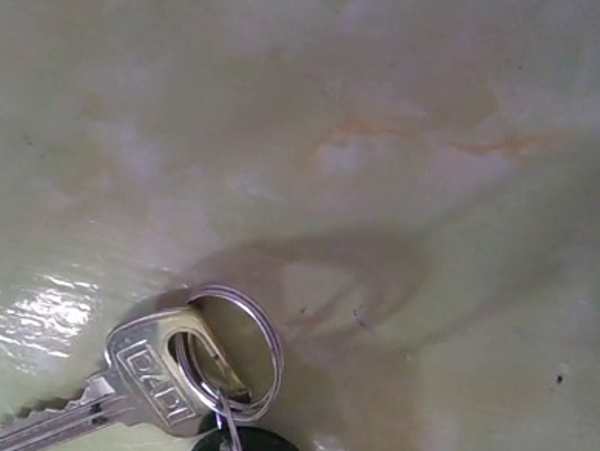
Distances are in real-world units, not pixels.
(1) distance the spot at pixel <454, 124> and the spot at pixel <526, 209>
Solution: 1.7 cm.
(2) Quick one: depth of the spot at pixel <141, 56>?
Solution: 9.2 cm.
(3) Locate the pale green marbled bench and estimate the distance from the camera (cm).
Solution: <378, 79>, 8.9 cm
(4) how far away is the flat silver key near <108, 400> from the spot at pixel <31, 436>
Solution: 1.9 cm.
